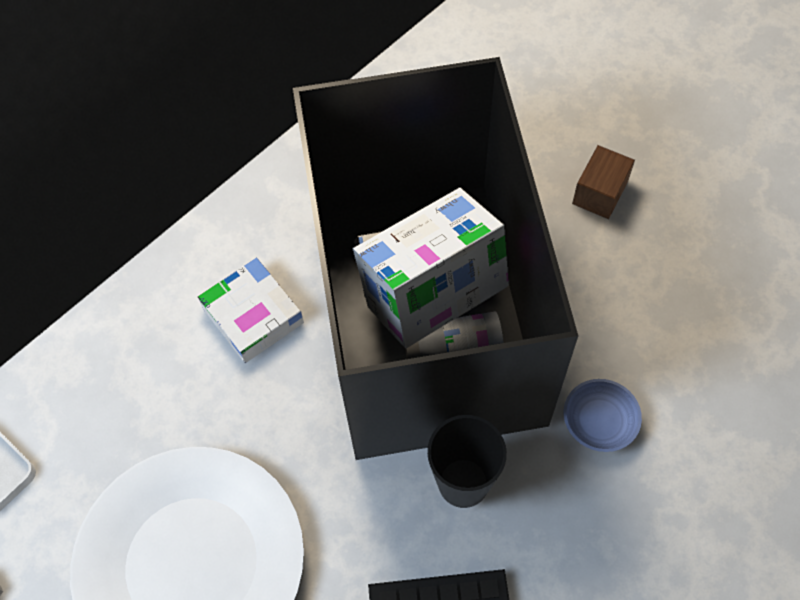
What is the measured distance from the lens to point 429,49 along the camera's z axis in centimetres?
123.9

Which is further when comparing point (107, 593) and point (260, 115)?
point (260, 115)

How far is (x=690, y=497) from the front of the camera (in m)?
0.973

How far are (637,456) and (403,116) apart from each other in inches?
16.34

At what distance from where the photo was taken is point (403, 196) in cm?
112.8

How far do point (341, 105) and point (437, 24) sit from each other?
0.348 meters

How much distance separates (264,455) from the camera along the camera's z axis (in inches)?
39.51

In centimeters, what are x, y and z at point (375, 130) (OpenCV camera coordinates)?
(-2.5, -17.3, 101.0)

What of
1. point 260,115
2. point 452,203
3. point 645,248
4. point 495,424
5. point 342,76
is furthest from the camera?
point 342,76

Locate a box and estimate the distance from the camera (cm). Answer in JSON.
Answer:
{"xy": [433, 266], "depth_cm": 85.3}

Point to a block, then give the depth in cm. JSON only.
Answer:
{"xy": [603, 181], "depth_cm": 109.0}

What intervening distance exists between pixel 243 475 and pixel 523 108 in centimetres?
55.0

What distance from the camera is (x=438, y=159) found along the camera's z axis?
1075 millimetres

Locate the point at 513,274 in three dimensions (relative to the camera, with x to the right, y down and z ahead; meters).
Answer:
(0.120, -0.027, 1.043)

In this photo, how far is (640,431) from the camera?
3.299 ft

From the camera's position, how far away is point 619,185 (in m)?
1.087

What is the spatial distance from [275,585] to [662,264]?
1.754 feet

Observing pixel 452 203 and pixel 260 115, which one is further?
pixel 260 115

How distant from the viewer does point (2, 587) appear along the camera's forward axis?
0.950 metres
